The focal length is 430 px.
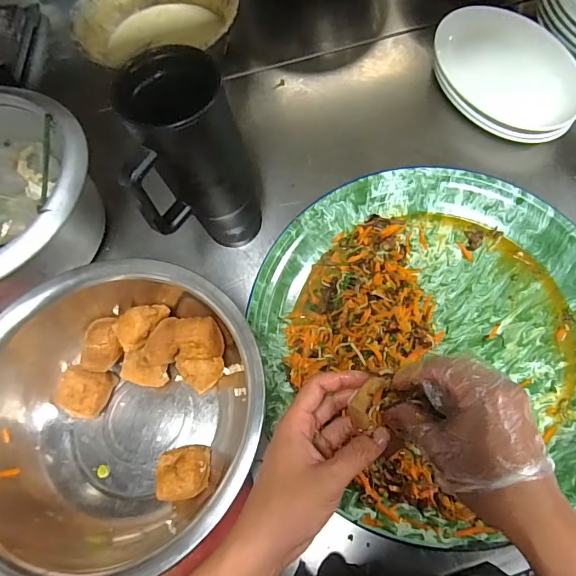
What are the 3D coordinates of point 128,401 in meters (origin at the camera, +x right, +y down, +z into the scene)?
(-0.178, 0.131, 0.514)

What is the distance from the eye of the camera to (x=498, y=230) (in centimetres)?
55.1

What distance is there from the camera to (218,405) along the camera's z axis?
49.9 centimetres

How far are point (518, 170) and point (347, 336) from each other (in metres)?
0.39

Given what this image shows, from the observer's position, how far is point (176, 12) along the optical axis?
2.587 ft

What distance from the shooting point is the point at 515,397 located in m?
0.27

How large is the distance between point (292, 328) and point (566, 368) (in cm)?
33.4

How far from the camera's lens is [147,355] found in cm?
48.9

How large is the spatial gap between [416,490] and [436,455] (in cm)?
17.3

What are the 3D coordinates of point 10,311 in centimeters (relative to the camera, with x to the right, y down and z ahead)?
(-27.4, 2.4, 46.7)

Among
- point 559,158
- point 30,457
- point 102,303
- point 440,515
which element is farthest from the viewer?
point 559,158

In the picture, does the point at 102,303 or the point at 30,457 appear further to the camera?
the point at 102,303

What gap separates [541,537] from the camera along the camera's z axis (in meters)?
0.24

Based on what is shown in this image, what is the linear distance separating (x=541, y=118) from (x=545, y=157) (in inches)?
2.39

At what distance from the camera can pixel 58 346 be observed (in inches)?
20.34

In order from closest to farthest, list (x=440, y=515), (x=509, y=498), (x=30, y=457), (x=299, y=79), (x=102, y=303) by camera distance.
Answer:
(x=509, y=498), (x=440, y=515), (x=30, y=457), (x=102, y=303), (x=299, y=79)

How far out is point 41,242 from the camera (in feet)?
1.62

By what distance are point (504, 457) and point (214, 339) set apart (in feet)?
0.99

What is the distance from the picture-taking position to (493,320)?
501mm

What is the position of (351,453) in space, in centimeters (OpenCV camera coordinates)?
(4.7, 11.9, 30.1)

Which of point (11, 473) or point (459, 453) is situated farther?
point (11, 473)

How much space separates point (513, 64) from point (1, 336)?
741 millimetres
